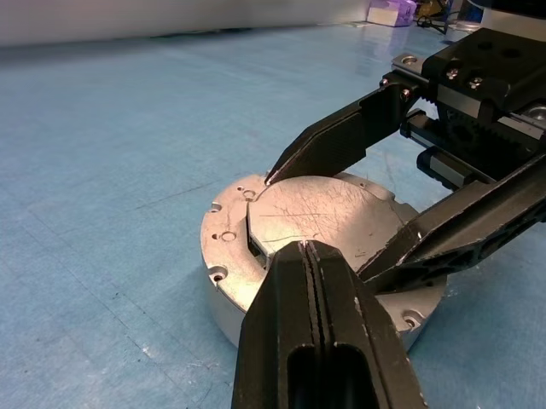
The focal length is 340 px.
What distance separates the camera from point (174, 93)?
0.360 meters

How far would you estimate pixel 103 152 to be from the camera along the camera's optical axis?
0.243 m

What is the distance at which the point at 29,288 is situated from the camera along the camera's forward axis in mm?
144

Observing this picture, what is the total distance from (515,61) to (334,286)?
0.357 feet

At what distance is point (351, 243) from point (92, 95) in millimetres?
326

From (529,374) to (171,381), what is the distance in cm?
13.8

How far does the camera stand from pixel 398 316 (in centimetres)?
10.5

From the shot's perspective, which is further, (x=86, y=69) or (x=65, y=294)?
(x=86, y=69)

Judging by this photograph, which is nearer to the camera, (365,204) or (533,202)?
(533,202)

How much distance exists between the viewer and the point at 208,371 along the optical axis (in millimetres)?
122

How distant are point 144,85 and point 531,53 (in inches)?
14.01

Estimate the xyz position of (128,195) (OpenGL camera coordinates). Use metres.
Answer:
(-0.088, 0.008, -0.204)

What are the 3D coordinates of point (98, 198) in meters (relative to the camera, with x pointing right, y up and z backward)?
(-0.103, 0.006, -0.198)

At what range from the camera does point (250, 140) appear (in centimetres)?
28.4

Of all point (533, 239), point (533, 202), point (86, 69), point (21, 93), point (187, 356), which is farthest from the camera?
point (86, 69)

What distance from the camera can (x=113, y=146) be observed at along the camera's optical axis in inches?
9.88

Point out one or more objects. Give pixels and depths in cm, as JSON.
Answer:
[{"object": "round silver motor housing", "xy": [223, 286], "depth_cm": 11.0}]

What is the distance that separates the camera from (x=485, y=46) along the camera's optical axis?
130mm
